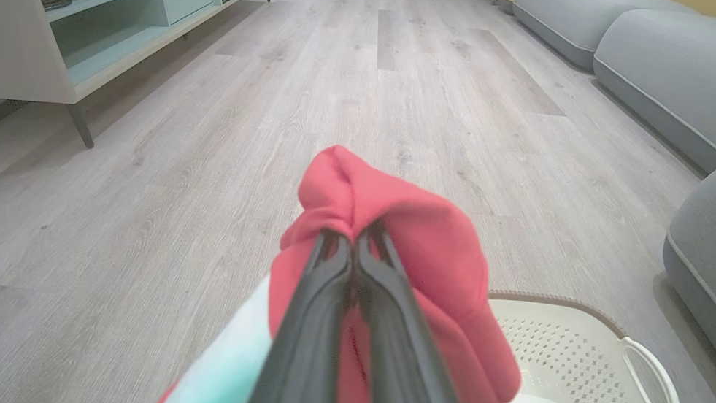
Estimate the camera's range to point column 630, row 317. (Unit: cm) Roughly is fine. Leave out the unit.
67

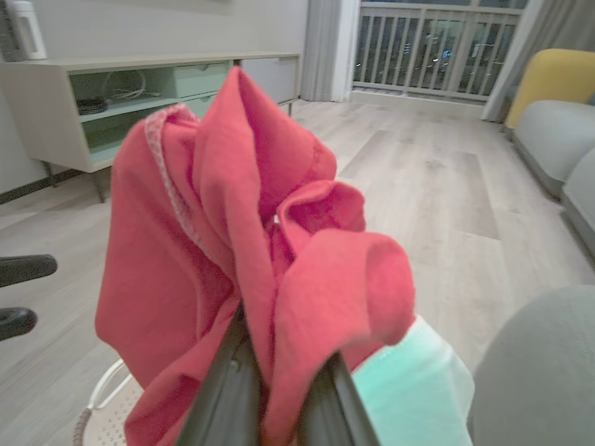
Estimate the camera's range to point column 502, row 376. (Unit: cm) Roughly is fine. Leave out the unit.
45

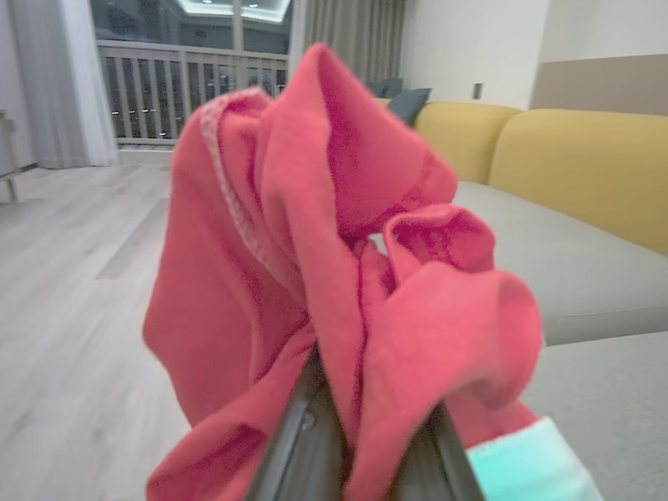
Estimate the camera's range to point column 578, row 9. (Unit: cm) Roughly is fine. Leave out the unit.
190

